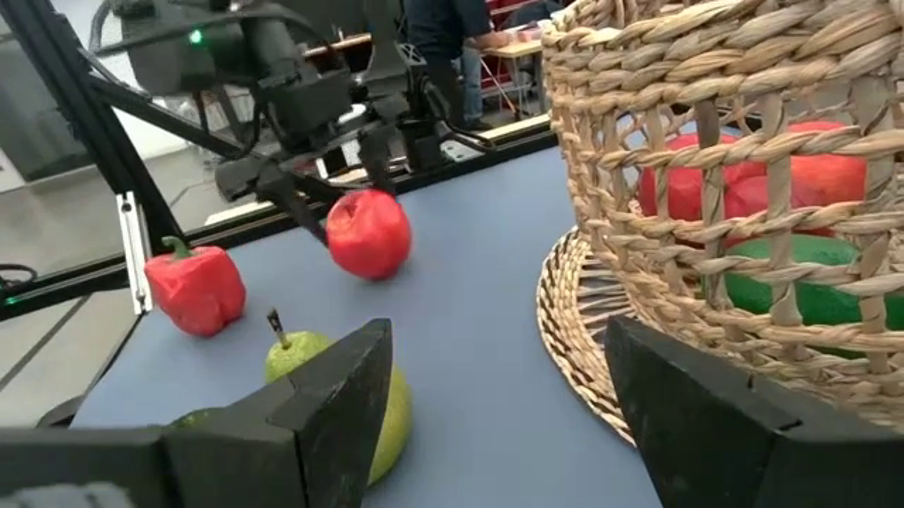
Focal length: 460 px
Operator: Raising the minimum range of a depth filter until one of the red apple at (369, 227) or the pear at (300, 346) is dropped, which goes first?
Robot: the pear
Operator: A rangefinder aimed at the pear accidentally measured the red apple instead. Is the resulting reading for the pear too high or too low?
Robot: too high
Operator: Mirror this picture across its horizontal midline: is the pear now left or right of centre?
Robot: left
